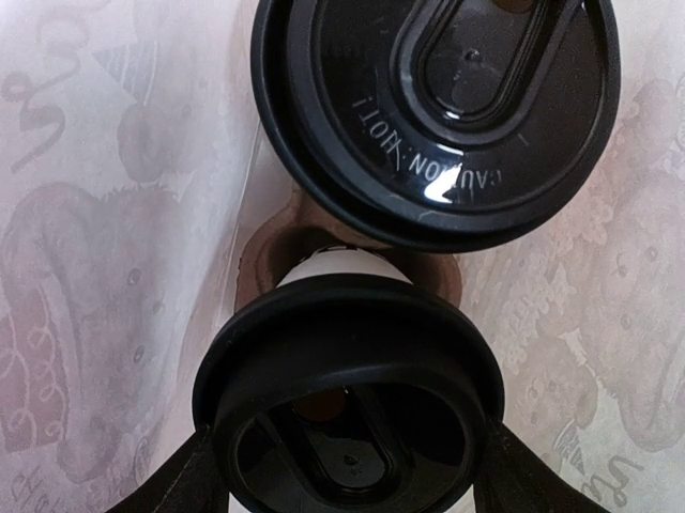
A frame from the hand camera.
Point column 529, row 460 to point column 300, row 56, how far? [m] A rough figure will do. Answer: Just about 0.11m.
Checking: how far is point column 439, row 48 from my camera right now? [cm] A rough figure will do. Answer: 9cm from the camera.
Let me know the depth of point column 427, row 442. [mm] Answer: 81mm from the camera.
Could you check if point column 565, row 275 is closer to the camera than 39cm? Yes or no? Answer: Yes.
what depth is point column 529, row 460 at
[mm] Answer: 67mm.
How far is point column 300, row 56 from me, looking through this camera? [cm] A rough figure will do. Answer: Around 9cm.
